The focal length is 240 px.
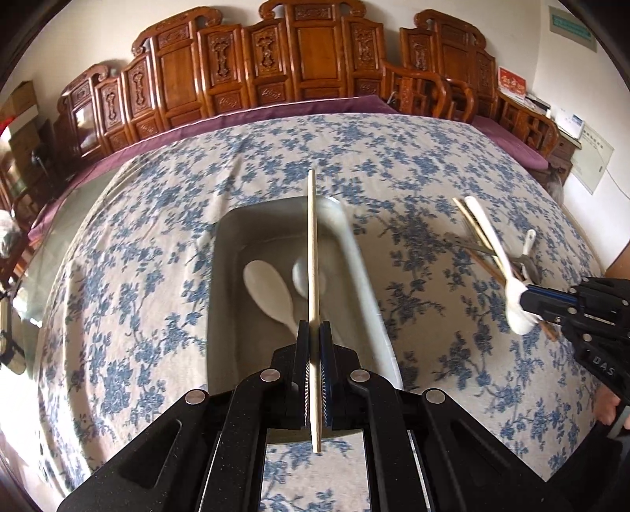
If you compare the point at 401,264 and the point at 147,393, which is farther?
the point at 401,264

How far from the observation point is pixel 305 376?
0.261 ft

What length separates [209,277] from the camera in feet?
0.581

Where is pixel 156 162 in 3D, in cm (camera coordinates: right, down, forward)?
(-37.0, -24.7, 44.1)

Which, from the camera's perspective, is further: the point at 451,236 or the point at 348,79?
the point at 348,79

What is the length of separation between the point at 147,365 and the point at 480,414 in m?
0.319

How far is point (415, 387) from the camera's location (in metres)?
0.173

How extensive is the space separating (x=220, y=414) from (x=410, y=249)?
250mm

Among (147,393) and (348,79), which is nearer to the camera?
(147,393)

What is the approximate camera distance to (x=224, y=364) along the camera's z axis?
6.50 inches

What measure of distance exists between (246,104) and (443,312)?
1.220 metres

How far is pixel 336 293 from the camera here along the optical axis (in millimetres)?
228

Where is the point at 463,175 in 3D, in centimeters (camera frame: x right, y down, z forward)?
(27.4, -17.1, 36.0)

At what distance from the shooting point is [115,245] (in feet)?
0.941

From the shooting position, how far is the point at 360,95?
3.248 feet

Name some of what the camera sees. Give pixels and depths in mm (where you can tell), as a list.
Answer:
- single pale chopstick (312,244)
- grey rectangular bin (356,252): 191 mm
- blue-flowered tablecloth (158,236): 288 mm

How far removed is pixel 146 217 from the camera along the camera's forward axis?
1.051ft

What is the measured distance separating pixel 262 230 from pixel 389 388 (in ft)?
0.705
